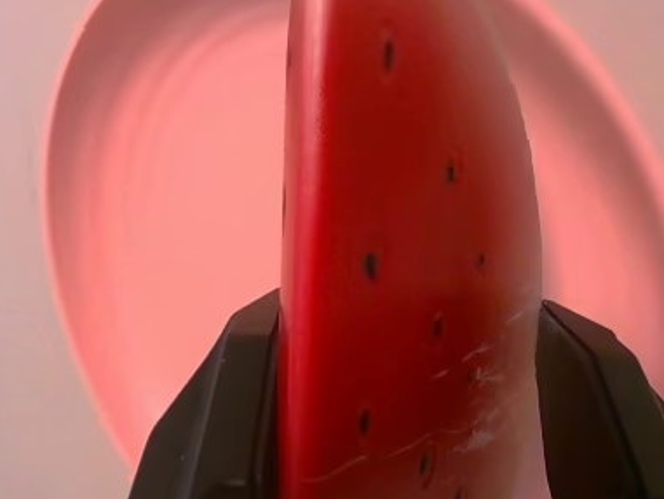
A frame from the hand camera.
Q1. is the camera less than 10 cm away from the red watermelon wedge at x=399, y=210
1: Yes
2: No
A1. 1

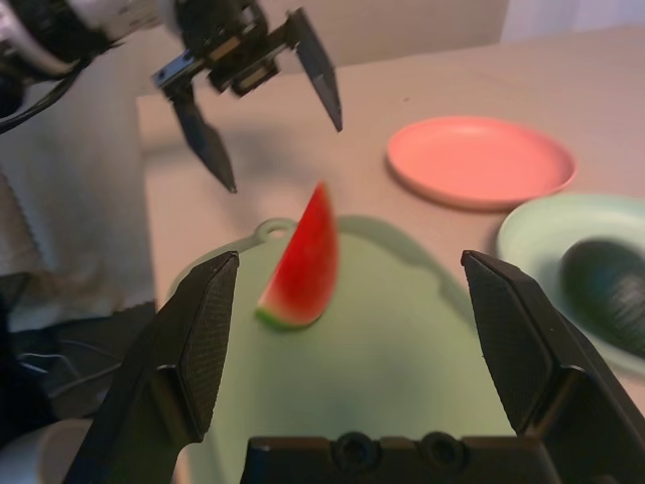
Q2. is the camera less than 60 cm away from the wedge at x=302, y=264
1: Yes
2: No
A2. 1

